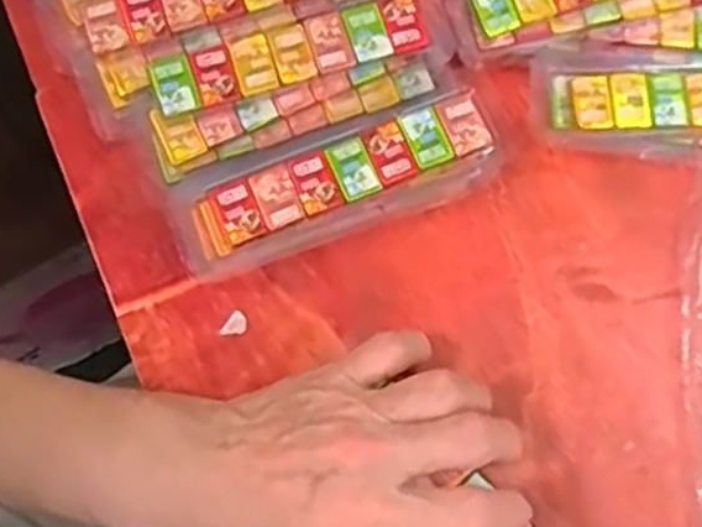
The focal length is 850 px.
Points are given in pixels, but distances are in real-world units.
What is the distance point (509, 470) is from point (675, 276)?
11.6 cm

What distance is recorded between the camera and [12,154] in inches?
22.15

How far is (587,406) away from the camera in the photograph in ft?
1.219

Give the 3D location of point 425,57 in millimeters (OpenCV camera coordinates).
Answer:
(33, -91, 377)

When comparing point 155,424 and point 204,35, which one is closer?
point 155,424

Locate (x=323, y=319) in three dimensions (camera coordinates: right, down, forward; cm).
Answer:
(-1.2, 2.5, 37.7)

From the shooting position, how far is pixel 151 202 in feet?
1.264

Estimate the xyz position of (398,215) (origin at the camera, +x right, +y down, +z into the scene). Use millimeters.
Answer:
(21, -21, 384)

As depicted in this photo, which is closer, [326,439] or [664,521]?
[326,439]

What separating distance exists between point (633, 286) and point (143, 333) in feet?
0.720

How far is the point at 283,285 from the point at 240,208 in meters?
0.045

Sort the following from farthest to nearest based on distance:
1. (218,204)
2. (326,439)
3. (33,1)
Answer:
(33,1)
(218,204)
(326,439)

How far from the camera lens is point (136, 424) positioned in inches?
12.75

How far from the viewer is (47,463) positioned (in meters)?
0.318

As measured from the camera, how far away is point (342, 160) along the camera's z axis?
35.9cm

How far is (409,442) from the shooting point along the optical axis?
316mm

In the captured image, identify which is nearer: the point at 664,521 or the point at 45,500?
the point at 45,500

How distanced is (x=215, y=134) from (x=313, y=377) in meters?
0.115

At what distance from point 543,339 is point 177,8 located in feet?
0.713

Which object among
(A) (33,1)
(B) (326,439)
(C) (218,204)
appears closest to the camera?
(B) (326,439)

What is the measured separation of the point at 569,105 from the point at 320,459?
191 millimetres

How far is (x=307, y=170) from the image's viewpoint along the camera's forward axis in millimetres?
358

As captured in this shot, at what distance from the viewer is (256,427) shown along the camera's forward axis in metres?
0.330
